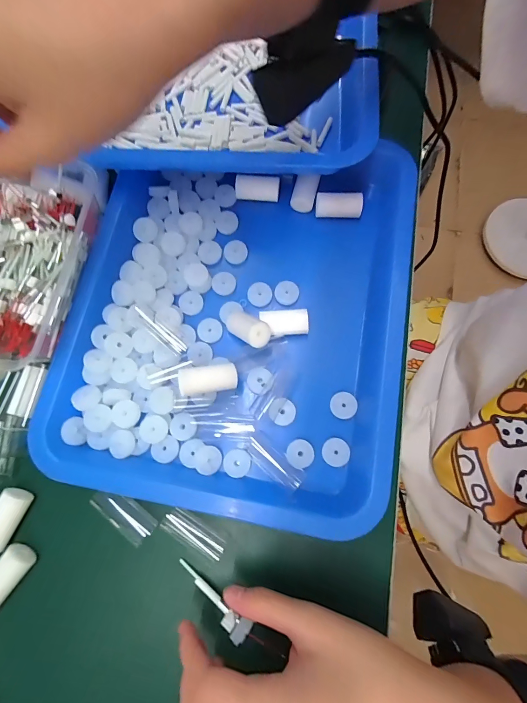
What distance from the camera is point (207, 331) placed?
274 mm

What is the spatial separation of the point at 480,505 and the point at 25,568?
0.405 m

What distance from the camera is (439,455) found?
0.357 meters

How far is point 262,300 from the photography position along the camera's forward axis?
282mm

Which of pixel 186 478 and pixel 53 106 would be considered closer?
pixel 53 106

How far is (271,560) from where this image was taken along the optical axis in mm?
245

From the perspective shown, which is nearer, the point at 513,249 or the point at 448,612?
the point at 448,612

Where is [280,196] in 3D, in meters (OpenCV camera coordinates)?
(0.016, -0.147, 0.304)

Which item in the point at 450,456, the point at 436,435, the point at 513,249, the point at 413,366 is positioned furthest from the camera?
the point at 513,249

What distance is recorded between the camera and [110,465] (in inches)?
9.38

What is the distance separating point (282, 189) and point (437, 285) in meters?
1.077

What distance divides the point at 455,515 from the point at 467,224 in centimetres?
117.3

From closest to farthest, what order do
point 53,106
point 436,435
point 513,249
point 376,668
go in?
point 53,106, point 376,668, point 436,435, point 513,249

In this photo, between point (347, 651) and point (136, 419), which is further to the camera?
point (136, 419)

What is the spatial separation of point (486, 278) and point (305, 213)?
1.132 metres

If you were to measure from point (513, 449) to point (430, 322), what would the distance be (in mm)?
183

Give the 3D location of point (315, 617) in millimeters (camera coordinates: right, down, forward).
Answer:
(31, 158, 191)

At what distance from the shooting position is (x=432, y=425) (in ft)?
1.295

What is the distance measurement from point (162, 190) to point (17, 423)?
23.6 cm

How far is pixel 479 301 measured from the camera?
0.438 metres

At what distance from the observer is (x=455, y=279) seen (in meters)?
1.165

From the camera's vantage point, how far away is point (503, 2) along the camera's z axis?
184 millimetres

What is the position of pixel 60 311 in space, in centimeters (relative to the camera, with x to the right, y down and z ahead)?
(-15.7, -3.1, 24.7)
